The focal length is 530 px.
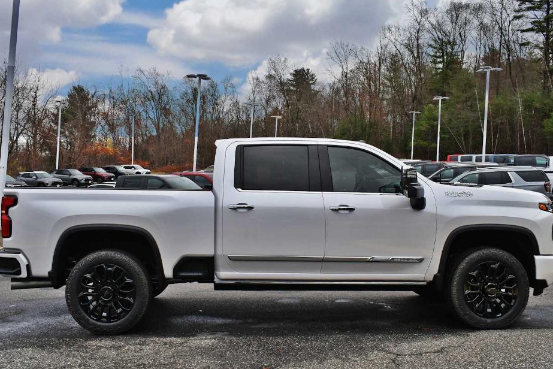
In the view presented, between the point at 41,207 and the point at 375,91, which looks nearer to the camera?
the point at 41,207

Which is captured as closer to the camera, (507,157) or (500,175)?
(500,175)

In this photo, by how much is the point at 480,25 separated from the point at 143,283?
6991 cm

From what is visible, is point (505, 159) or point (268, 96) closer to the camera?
point (505, 159)

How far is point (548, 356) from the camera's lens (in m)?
4.48

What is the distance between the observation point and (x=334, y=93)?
66984mm

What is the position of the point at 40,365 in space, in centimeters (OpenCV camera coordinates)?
(-191, 147, 430)

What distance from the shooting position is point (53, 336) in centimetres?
508

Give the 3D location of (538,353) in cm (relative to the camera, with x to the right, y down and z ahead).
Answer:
(224, 145, 456)

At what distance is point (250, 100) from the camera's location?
69597 millimetres

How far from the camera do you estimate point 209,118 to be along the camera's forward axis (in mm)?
69561

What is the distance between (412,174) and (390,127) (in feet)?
209

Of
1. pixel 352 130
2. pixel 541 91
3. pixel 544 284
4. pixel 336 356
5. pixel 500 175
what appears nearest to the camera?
pixel 336 356

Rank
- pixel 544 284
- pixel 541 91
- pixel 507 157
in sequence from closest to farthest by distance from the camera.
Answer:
pixel 544 284
pixel 507 157
pixel 541 91

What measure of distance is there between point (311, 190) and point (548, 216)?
2.38 m

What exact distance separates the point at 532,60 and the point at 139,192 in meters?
60.1

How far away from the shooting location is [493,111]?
5732cm

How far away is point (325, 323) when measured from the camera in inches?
217

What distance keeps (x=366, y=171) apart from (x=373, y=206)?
370mm

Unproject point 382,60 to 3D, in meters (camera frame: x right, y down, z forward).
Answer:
(13.21, -15.41, 66.73)

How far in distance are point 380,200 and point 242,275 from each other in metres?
1.50

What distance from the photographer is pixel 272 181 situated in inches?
205

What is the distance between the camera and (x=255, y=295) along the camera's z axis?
691 centimetres
